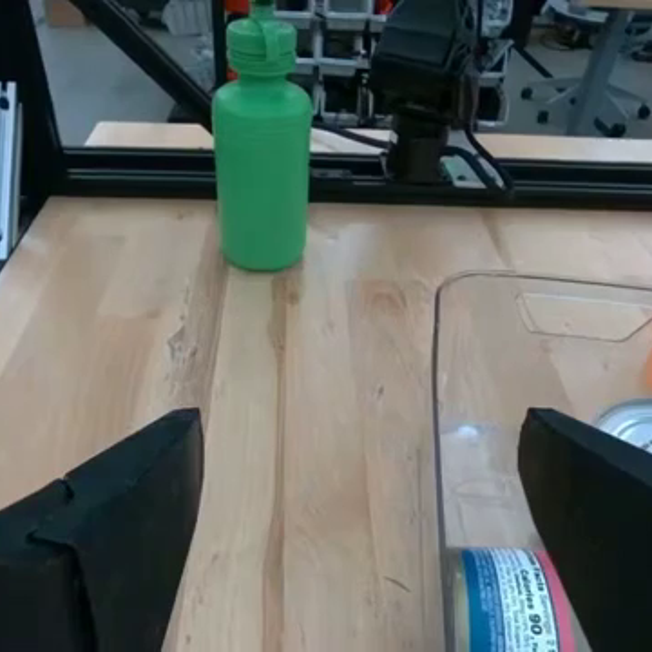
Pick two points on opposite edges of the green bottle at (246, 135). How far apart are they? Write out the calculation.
True size ≈ 7.1 cm
Edge pixels: (212, 135), (310, 135)
Apparent size = 310 - 212 = 98 px
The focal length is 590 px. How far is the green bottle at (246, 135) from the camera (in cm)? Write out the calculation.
Depth = focal length × true size / apparent size = 590 × 7.1 / 98 = 42.7 cm
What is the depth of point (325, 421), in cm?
36.4
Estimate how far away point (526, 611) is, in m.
0.193
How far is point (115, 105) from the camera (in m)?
2.788
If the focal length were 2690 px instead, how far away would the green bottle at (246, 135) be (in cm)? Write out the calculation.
Depth = focal length × true size / apparent size = 2690 × 7.1 / 98 = 194.9 cm
